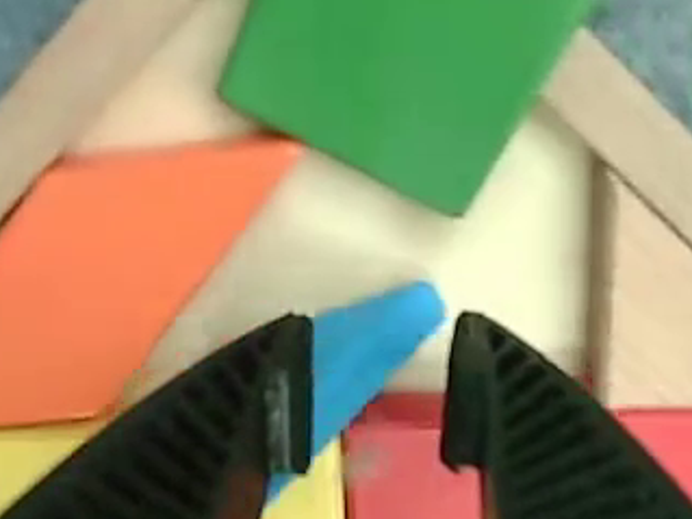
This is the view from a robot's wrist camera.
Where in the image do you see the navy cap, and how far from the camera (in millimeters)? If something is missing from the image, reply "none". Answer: none
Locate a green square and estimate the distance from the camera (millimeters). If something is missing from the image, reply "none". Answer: x=404, y=20, 112 mm
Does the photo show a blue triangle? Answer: yes
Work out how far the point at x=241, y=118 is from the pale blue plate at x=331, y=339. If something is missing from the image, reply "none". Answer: none
